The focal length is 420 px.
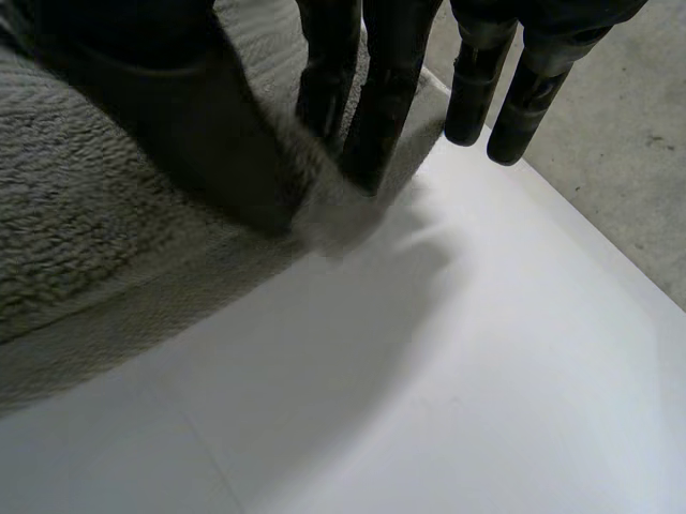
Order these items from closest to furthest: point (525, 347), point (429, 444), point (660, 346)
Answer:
point (429, 444), point (525, 347), point (660, 346)

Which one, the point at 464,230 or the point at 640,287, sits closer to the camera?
the point at 464,230

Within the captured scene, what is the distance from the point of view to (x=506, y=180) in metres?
0.447

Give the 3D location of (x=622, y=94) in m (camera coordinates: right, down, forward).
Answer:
(0.318, -0.179, 0.469)

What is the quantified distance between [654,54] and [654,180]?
0.440ft

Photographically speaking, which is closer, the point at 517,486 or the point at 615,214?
the point at 517,486

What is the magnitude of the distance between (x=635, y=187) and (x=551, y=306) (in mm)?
236

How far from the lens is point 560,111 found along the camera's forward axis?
50.7cm

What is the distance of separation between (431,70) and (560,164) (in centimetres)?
21.5

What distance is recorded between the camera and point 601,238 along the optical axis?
0.489 meters

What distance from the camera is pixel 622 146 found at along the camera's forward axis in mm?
479

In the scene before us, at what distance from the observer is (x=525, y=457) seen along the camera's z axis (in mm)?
258

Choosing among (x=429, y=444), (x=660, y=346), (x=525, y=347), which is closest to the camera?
(x=429, y=444)

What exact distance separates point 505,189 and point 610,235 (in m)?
0.176

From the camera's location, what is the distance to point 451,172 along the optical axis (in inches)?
15.77

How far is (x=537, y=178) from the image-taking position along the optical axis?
50.3cm

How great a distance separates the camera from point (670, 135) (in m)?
0.453

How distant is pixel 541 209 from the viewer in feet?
1.473

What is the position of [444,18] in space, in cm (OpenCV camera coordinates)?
(14.0, -31.4, 56.0)

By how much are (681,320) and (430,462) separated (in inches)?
15.55

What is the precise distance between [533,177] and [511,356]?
0.276m

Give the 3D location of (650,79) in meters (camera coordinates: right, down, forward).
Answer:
(0.337, -0.188, 0.453)
